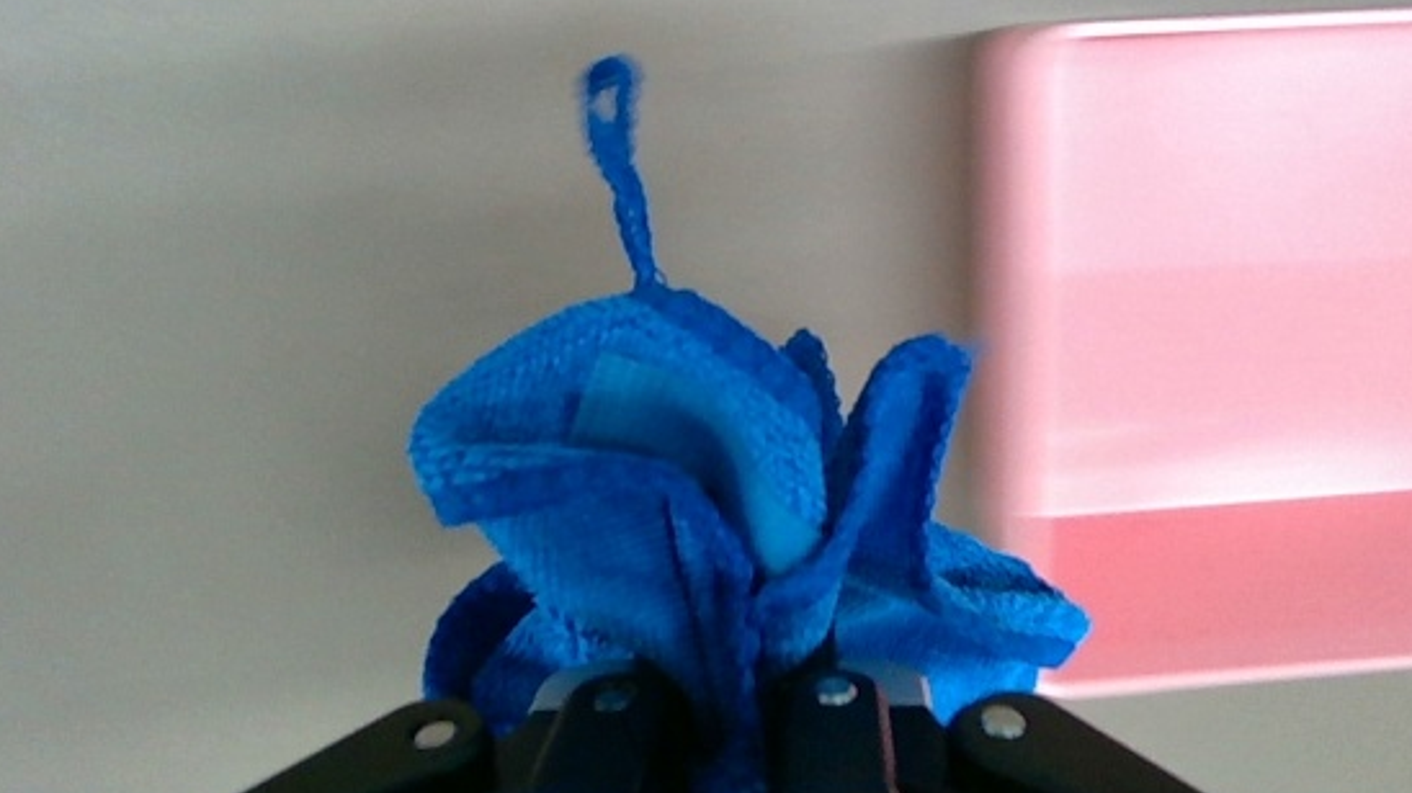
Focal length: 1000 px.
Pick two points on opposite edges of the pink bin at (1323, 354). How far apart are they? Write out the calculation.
True size ≈ 24.7 cm
Opposite edges: (1292, 17), (1321, 673)
Size in pixels = √((1321 - 1292)² + (673 - 17)²) = 657 px
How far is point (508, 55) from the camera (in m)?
0.370
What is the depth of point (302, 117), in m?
0.373
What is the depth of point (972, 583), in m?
0.174
